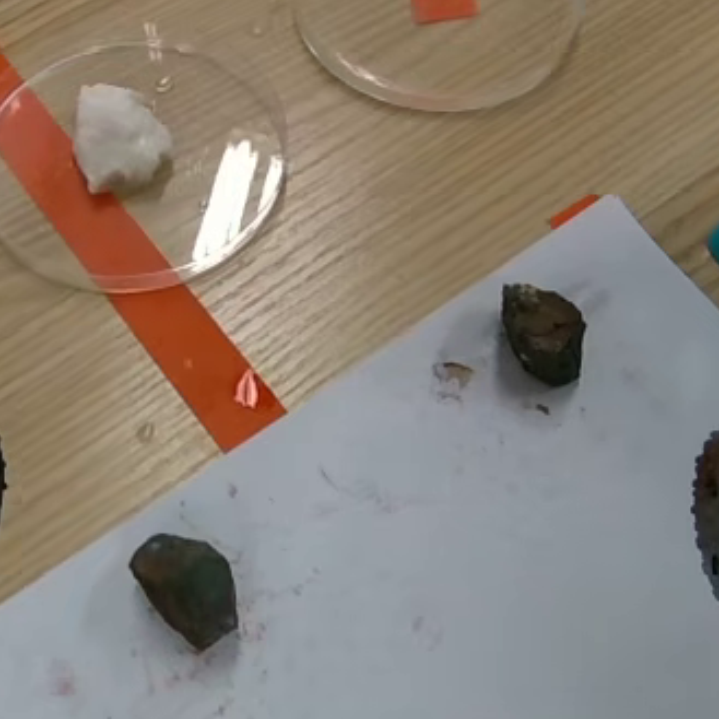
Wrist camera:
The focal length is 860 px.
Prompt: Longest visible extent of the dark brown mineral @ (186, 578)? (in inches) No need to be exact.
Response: 1 inch.

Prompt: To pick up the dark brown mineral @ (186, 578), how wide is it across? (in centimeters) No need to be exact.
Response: 2 centimeters.

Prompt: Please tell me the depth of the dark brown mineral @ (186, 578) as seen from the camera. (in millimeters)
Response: 191 millimeters.

